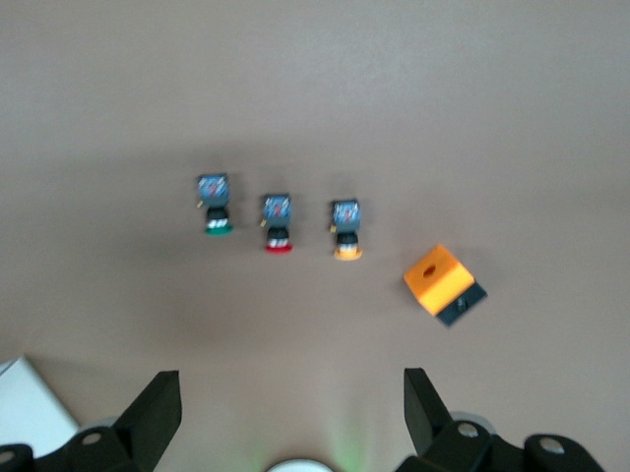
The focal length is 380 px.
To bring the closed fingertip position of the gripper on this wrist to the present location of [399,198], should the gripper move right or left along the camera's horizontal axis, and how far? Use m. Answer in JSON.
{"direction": "right", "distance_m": 0.124}

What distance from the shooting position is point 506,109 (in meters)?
0.490

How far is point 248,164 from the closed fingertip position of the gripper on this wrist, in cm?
38.0

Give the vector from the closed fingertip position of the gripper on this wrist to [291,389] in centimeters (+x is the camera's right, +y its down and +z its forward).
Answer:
(-3.1, 19.2, 46.3)

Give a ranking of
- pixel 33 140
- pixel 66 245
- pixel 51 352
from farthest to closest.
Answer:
1. pixel 51 352
2. pixel 66 245
3. pixel 33 140

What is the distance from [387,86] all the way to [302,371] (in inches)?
17.50

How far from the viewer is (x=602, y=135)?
0.506 meters

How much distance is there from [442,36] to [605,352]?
573mm

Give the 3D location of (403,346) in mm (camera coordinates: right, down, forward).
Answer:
(137, 175, 608)

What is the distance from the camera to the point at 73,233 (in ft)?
1.713

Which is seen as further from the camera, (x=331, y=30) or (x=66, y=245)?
(x=66, y=245)

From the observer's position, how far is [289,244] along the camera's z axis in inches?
21.34

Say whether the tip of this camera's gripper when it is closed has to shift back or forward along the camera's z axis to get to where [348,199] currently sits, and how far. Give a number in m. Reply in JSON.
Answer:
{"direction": "forward", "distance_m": 0.360}

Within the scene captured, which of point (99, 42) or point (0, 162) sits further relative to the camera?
point (0, 162)

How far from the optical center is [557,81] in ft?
1.577

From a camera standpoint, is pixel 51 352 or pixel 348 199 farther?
pixel 51 352

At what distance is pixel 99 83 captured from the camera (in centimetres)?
46.0

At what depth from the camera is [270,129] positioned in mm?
487

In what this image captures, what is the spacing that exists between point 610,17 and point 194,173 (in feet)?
1.804

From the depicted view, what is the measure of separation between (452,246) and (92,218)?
0.506 meters

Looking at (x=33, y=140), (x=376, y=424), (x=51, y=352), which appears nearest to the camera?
(x=33, y=140)

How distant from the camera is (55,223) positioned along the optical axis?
0.516 metres

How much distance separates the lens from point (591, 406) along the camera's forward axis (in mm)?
668

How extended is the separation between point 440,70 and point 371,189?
0.559ft

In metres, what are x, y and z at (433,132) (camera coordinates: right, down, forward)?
(0.152, -0.138, 0.497)

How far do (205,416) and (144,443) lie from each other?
586mm

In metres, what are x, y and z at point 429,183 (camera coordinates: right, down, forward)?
(0.153, -0.074, 0.520)
